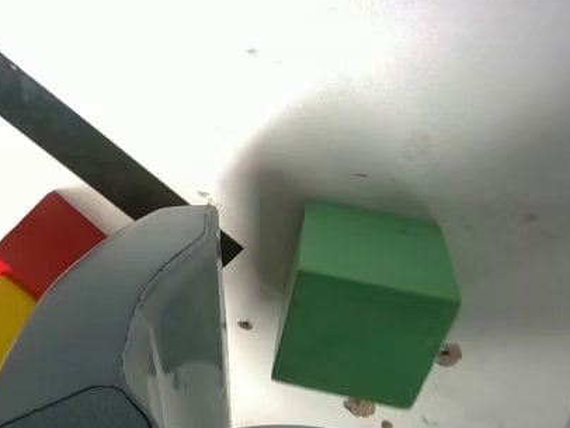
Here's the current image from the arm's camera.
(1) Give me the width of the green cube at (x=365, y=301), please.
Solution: It's about 41mm across.
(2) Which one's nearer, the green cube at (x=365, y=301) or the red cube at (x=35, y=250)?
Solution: Going with the green cube.
